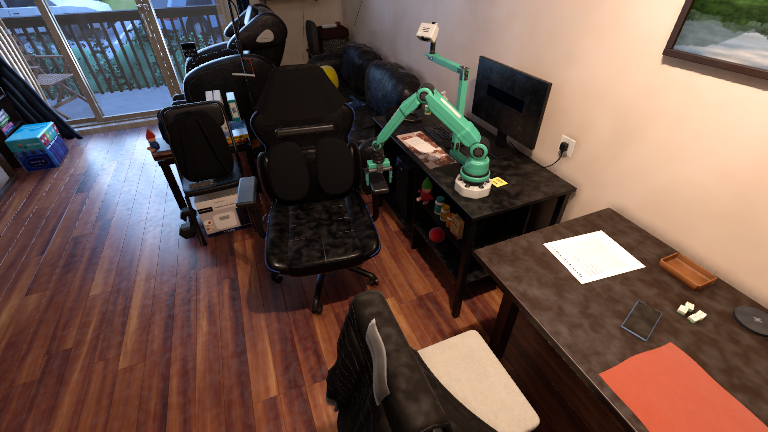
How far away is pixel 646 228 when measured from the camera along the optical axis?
1467 mm

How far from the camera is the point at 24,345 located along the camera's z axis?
191.0 centimetres

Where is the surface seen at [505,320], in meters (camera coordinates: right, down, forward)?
(0.548, 0.471, 1.599)

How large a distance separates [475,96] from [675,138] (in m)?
1.054

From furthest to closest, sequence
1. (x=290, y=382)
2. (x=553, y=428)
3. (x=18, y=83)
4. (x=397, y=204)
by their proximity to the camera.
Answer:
1. (x=18, y=83)
2. (x=397, y=204)
3. (x=290, y=382)
4. (x=553, y=428)

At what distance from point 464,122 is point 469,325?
1116 mm

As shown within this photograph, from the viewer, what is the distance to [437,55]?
1.784 m

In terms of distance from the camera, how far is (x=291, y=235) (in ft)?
6.090

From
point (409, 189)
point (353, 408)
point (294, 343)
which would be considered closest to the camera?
point (353, 408)

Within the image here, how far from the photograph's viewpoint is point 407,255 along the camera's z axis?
95.49 inches

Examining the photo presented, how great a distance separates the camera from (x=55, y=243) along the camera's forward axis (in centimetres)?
256.1

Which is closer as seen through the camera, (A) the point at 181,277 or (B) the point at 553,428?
(B) the point at 553,428

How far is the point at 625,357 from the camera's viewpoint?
1.017 m

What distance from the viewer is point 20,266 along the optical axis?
2.381 meters

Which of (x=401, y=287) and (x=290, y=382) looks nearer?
(x=290, y=382)

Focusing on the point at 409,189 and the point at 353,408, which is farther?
the point at 409,189

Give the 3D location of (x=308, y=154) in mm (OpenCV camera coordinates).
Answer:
(-419, -341, 1967)

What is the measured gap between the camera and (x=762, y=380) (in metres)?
0.961

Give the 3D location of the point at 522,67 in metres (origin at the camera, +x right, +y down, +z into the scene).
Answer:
(0.734, -0.787, 1.879)

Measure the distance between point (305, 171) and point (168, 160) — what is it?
4.347ft

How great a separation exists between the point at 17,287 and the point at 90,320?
67.6 cm

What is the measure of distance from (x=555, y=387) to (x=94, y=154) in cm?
450.6

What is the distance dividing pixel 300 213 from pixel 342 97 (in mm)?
686
